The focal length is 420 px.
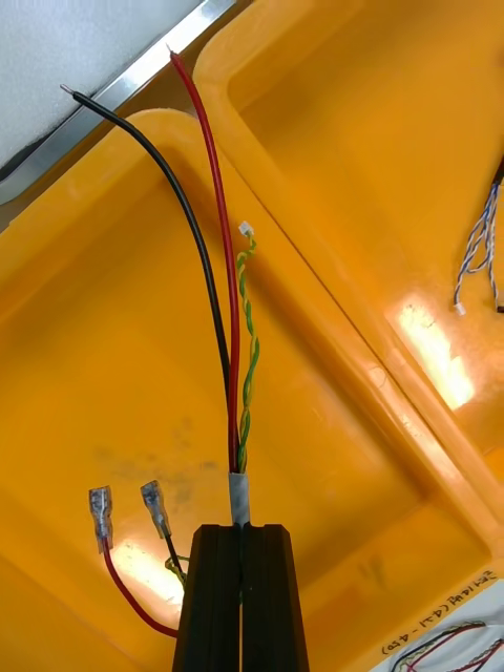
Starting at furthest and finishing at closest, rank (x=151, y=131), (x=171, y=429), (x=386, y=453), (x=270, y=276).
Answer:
(x=386, y=453) → (x=171, y=429) → (x=270, y=276) → (x=151, y=131)

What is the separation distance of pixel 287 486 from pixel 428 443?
4.43 inches

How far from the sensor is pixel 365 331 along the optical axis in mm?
210

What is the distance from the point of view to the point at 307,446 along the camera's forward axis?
0.969ft

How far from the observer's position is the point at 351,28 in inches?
9.06

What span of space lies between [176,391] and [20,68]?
20.0 cm

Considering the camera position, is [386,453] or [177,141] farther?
[386,453]

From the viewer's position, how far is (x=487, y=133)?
9.99 inches

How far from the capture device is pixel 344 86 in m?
0.24

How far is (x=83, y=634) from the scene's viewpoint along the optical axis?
0.30 metres

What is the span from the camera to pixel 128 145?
0.18 meters

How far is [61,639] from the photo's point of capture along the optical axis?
0.29 metres

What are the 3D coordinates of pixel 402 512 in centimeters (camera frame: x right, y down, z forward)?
(12.4, 13.8, 32.0)

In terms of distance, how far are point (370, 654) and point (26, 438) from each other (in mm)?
265

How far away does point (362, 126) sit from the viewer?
0.804ft

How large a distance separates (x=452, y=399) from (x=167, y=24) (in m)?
0.30

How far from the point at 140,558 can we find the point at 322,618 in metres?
0.14

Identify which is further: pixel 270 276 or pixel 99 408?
pixel 99 408

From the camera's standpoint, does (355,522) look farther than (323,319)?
Yes

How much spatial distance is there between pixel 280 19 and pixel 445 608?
34.2 cm

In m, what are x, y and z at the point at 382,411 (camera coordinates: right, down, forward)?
(0.076, 0.041, 0.224)

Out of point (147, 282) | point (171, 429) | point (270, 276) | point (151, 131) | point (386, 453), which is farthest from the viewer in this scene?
point (386, 453)

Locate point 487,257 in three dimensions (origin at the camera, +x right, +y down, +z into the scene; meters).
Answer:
(0.162, -0.052, 0.272)
